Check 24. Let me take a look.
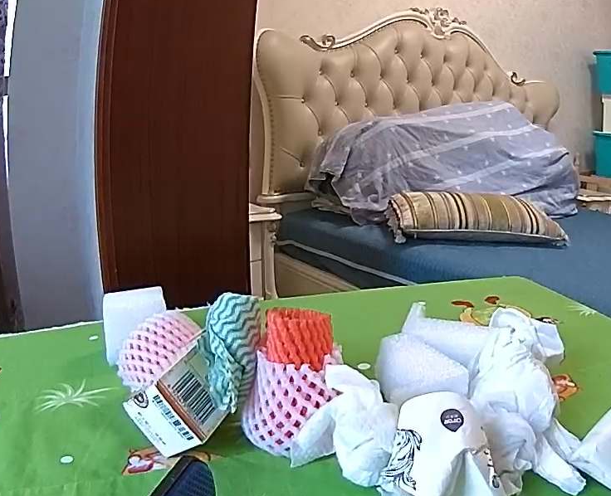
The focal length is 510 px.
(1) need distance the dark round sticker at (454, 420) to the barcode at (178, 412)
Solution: 173 millimetres
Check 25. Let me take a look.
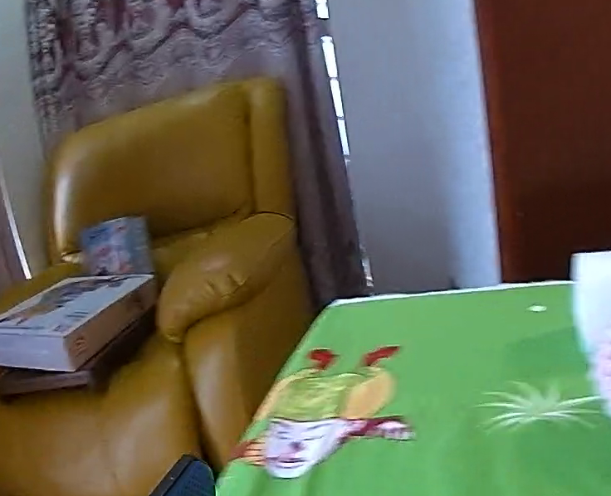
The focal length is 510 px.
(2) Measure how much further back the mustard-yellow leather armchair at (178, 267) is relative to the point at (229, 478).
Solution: 729 millimetres
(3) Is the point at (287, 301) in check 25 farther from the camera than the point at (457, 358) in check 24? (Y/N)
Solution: Y
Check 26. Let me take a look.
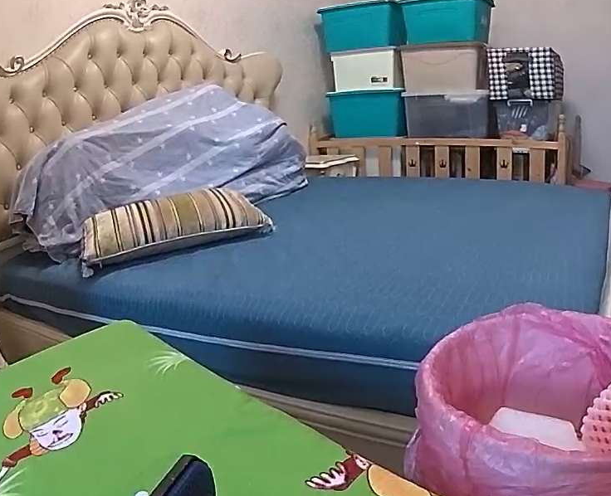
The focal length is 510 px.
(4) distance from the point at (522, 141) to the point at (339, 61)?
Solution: 1434 millimetres
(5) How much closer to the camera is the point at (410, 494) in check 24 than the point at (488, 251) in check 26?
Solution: 895 millimetres
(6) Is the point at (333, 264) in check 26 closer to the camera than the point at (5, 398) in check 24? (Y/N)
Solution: N
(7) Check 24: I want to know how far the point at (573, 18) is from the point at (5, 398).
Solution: 3979 millimetres
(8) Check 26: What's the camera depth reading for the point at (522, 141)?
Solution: 2896 millimetres
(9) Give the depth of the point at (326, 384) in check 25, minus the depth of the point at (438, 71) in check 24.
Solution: -2119 millimetres
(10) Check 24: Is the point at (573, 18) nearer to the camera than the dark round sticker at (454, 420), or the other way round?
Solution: the dark round sticker at (454, 420)
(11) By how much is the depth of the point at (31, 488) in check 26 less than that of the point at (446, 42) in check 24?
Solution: 2176 millimetres
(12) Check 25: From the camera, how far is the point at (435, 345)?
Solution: 378 millimetres
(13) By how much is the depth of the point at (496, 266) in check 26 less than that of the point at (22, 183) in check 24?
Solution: 381 millimetres
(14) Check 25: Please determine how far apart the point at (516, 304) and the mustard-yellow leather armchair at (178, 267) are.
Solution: 745 millimetres
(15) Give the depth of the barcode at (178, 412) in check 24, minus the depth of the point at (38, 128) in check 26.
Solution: -1578 millimetres
